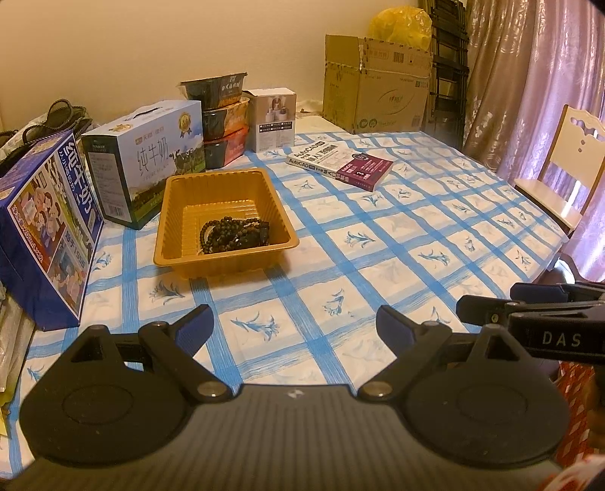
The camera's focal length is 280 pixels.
* **distance camera to the small white box at (x=273, y=117) (inches):** 31.1
* **spatial distance the cardboard box at (x=374, y=94) to the small white box at (x=273, y=117) (inches):** 18.4
* **the orange plastic tray at (x=177, y=242) distance from viewpoint (inches):** 18.2
* **depth reading for the spot at pixel (x=128, y=321) (inches):** 13.7
